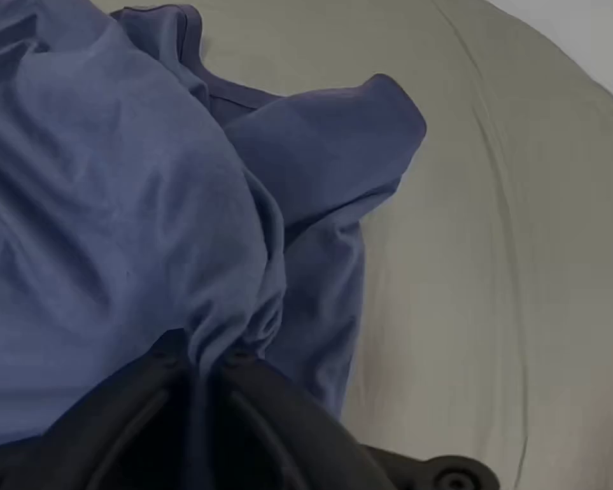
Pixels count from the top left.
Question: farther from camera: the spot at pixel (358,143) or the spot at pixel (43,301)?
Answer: The spot at pixel (358,143).

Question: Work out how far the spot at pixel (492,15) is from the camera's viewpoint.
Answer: 50.5 cm.

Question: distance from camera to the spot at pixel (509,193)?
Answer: 23.5 cm.

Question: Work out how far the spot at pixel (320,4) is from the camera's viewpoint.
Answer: 27.8 cm.

